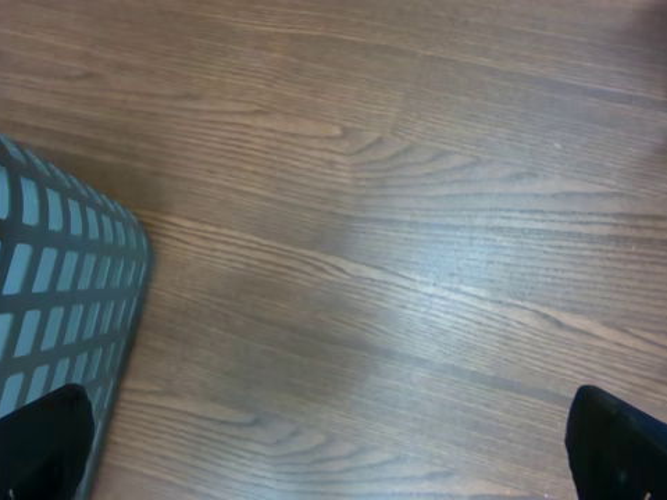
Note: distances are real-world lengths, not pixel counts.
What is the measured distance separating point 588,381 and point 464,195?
7.87 inches

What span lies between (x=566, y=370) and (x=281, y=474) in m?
0.28

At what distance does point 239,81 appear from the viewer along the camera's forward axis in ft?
1.47

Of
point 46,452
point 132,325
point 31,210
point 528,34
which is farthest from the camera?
point 528,34

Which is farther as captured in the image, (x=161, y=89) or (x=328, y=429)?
(x=161, y=89)

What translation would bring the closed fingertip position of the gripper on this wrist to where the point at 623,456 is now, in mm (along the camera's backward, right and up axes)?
(18, 52, -1)

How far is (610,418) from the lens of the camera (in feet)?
0.27

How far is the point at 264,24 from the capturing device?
0.45 m

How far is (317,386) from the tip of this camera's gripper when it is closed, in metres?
0.34

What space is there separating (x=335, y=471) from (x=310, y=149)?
11.93 inches

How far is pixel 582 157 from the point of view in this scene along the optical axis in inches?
16.65

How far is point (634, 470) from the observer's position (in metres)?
0.07

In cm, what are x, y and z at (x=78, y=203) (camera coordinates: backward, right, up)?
(-27.7, -15.9, 2.9)

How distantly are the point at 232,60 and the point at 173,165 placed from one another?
0.401 feet

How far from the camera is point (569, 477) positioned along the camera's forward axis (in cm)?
39.9

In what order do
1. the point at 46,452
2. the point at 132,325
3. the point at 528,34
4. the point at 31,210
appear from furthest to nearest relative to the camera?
the point at 528,34
the point at 132,325
the point at 31,210
the point at 46,452

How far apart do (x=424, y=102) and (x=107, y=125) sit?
1.045 feet

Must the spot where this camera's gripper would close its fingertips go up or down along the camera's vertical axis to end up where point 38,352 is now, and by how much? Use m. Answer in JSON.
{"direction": "down", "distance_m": 0.025}

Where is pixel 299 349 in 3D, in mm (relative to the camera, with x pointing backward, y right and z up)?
(-423, -32, -93)

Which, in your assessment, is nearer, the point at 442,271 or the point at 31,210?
the point at 31,210

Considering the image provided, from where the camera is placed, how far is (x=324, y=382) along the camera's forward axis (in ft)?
1.37

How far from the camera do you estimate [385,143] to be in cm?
43.5

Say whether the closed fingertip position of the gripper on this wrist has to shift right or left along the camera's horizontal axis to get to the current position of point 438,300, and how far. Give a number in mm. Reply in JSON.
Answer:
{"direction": "right", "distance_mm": 100}

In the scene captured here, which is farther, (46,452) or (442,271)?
(442,271)

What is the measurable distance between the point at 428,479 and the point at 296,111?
36.6cm

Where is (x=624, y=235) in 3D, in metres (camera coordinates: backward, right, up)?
(-0.415, 0.265, 0.013)

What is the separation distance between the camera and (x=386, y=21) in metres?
0.45
